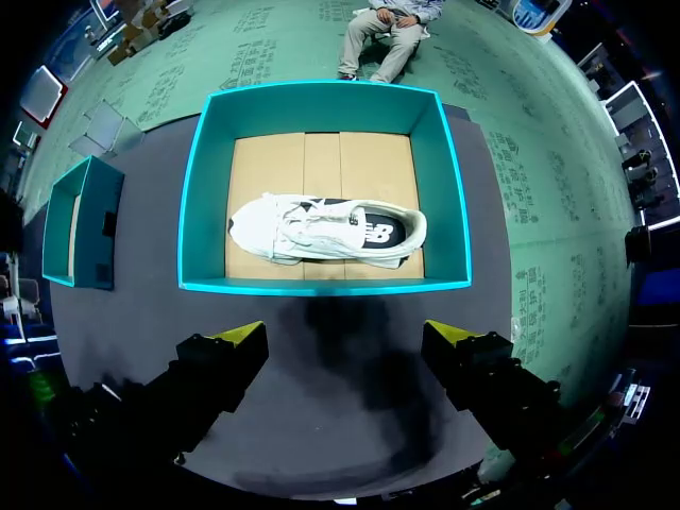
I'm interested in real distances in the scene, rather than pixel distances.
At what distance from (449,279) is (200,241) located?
1.179 ft

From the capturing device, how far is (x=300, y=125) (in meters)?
0.37

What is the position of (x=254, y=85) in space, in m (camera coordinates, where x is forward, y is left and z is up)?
(0.261, 0.138, 0.244)

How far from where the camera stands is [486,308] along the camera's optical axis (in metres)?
0.39

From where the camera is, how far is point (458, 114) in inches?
52.85

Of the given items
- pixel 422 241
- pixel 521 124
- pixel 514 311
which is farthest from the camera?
pixel 521 124

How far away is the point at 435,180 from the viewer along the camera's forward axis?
0.33m

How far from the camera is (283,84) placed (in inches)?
10.37

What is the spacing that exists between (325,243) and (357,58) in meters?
1.46

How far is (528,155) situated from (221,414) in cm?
246.8

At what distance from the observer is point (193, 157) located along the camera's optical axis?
24.1cm

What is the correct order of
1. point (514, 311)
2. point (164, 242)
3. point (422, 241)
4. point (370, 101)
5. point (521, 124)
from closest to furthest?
point (422, 241), point (370, 101), point (164, 242), point (514, 311), point (521, 124)

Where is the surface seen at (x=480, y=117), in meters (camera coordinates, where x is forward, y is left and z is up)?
(1.385, -1.115, 1.047)

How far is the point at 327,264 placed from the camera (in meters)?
0.37

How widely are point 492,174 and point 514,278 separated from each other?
122.4 cm

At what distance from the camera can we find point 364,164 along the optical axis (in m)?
0.40

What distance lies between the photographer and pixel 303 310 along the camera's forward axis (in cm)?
36.5

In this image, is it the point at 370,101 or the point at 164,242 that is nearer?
the point at 370,101

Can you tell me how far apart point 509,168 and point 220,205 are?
1.88m

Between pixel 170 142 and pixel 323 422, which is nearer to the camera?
pixel 323 422

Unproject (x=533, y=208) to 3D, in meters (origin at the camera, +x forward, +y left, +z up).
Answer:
(1.323, -1.519, 0.290)

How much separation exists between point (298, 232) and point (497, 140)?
1.88m

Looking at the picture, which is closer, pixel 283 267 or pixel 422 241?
pixel 422 241
